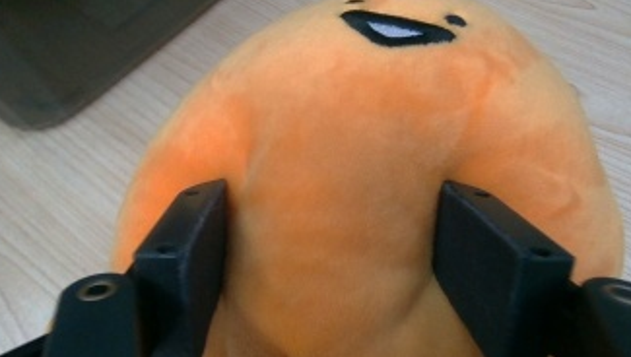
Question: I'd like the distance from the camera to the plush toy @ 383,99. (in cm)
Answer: 10.0

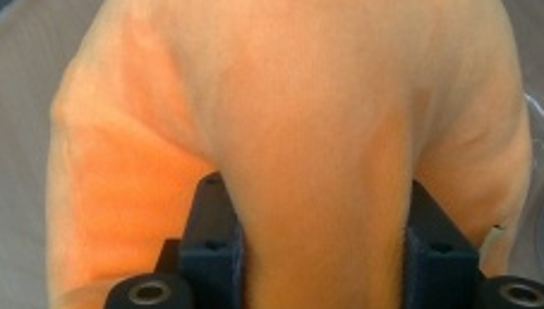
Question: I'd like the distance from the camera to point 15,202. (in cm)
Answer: 23.5

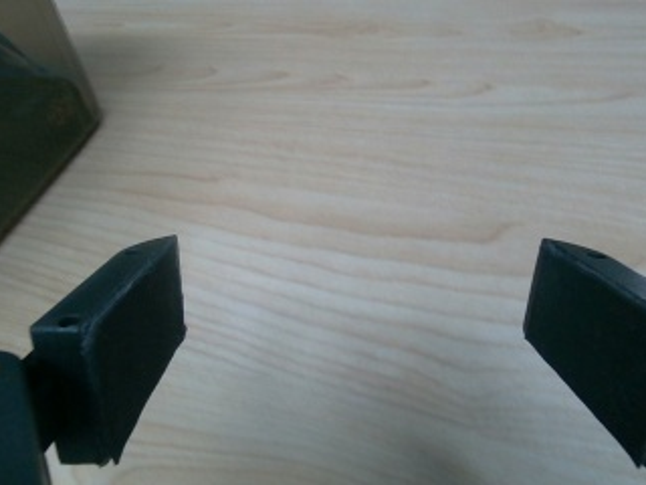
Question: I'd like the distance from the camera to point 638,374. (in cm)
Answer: 7.2

